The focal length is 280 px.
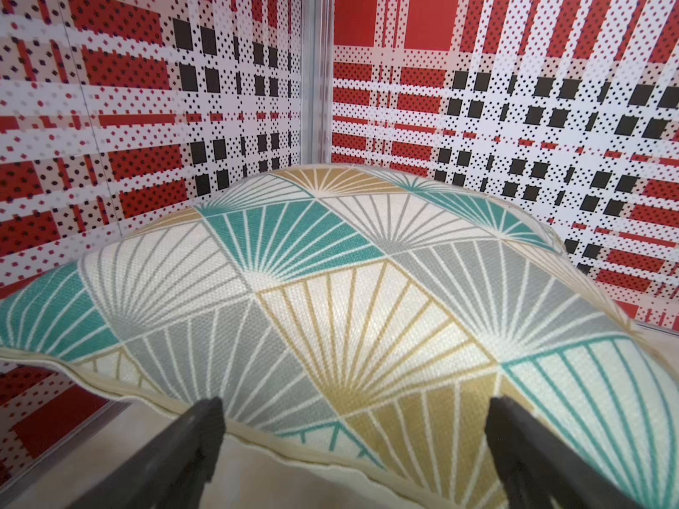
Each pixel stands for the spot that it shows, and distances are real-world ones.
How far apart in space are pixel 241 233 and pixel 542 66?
0.445 m

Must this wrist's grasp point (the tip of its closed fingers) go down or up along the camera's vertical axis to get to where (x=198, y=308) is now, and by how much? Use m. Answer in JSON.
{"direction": "up", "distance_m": 0.022}

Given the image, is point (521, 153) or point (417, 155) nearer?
point (521, 153)

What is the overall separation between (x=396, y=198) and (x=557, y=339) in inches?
5.02

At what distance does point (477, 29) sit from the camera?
1.255 ft

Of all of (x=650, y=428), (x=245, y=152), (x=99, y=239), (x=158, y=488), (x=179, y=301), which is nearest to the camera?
(x=158, y=488)

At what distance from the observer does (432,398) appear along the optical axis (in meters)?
0.125

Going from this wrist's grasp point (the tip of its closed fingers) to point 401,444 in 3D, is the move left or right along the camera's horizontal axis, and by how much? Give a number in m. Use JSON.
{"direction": "right", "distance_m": 0.023}

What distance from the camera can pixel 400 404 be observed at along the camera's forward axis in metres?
0.128

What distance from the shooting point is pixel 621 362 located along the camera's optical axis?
0.387ft

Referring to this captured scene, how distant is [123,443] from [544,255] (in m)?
0.327

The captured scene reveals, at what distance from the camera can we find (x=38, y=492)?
0.669 ft

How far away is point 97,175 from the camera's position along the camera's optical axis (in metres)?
0.248

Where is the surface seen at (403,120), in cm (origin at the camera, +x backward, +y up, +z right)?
(-47.0, 21.0, 10.8)

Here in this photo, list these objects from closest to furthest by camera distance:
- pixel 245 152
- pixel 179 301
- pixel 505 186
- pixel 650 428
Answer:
pixel 650 428, pixel 179 301, pixel 245 152, pixel 505 186

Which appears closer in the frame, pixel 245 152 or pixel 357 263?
pixel 357 263

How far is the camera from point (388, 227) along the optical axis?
0.594 feet

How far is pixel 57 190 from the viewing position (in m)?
0.225

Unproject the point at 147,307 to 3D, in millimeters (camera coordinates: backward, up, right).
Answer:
(-163, -27, -106)

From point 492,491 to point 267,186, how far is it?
0.708 feet

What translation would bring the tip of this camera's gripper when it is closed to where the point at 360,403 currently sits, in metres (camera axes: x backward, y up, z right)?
(-0.036, -0.014, 0.005)

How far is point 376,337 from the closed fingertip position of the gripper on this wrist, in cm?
4.6

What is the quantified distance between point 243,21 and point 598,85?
17.89 inches

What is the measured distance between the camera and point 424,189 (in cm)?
23.3

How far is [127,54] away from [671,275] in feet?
2.322

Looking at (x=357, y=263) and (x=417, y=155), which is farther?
(x=417, y=155)

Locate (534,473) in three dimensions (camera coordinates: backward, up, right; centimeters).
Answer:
(-7.3, -5.4, 5.1)
